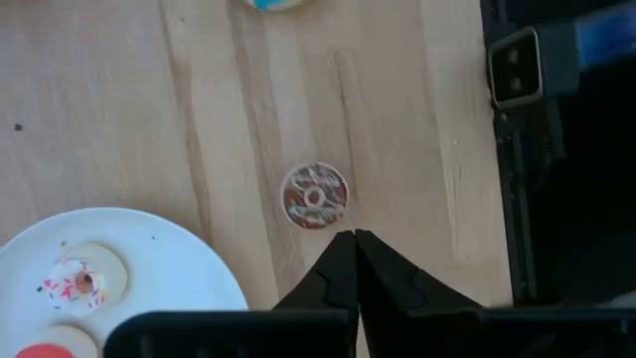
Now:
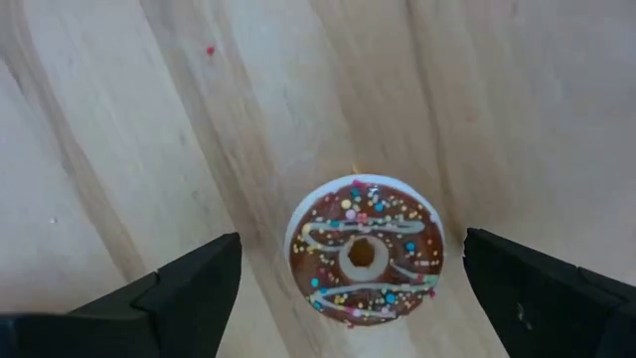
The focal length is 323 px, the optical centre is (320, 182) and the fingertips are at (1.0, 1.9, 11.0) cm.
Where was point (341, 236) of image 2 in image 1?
[307, 184]
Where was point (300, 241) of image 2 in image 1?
[290, 184]
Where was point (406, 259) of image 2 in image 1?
[332, 197]
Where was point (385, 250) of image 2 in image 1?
[323, 194]
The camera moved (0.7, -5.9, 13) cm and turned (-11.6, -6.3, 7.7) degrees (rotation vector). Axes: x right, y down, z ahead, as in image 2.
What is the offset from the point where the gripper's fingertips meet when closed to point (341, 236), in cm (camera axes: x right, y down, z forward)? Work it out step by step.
Match in image 1: (307, 184)
Lens distortion: small
With the camera's turn undone = (307, 184) rotated by (11.6, 6.3, -7.7) degrees = (339, 117)
Parallax in y = 117 - 236 = -119 px
Pixels from centre = 117 - 182 = -65 px
Depth = (focal length * move down - pixels from centre * move ahead) / parallax = (323 * (-5.9) - (-65) * 13) / (-119) = (-1905.7 - (-845)) / (-119) = -1060.7 / (-119) = 8.9 cm
Right of the camera = (x - centre x) * depth / focal length = (341 - 320) * 8.9 / 323 = 0.6 cm
Down from the camera = (y - centre y) * depth / focal length = (236 - 182) * 8.9 / 323 = 1.5 cm
Offset = (right, down, depth) - fingertips = (0.6, 1.5, 8.9) - (1.0, 1.9, 11.0) = (-0.4, -0.4, -2.1) cm
Would closing now pinch that exact spot? maybe
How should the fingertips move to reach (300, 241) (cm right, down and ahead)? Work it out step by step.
Match in image 1: (290, 184)
Lens distortion: small
With the camera's turn undone = (290, 184) rotated by (11.6, 6.3, -7.7) degrees = (321, 120)
Parallax in y = 120 - 241 = -121 px
Pixels from centre = 120 - 182 = -62 px
Depth = (focal length * move down - pixels from centre * move ahead) / parallax = (323 * (-5.9) - (-62) * 13) / (-121) = (-1905.7 - (-806)) / (-121) = -1099.7 / (-121) = 9.1 cm
Right of the camera = (x - centre x) * depth / focal length = (300 - 320) * 9.1 / 323 = -0.6 cm
Down from the camera = (y - centre y) * depth / focal length = (241 - 182) * 9.1 / 323 = 1.7 cm
Offset = (right, down, depth) - fingertips = (-0.6, 1.7, 9.1) - (1.0, 1.9, 11.0) = (-1.6, -0.2, -1.9) cm
Would closing now pinch that exact spot? yes
